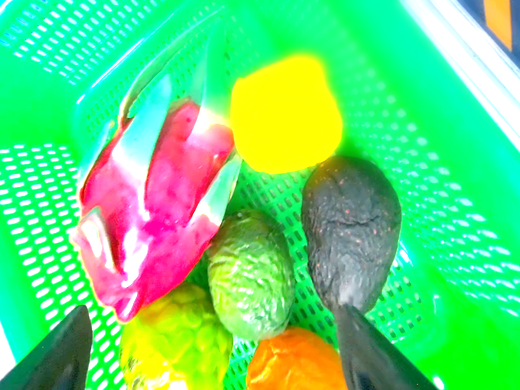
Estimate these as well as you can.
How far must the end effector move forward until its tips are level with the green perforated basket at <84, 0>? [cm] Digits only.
17.5
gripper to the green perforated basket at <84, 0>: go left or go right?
left
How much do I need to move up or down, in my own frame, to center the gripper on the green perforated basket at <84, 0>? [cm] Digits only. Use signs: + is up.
9.1
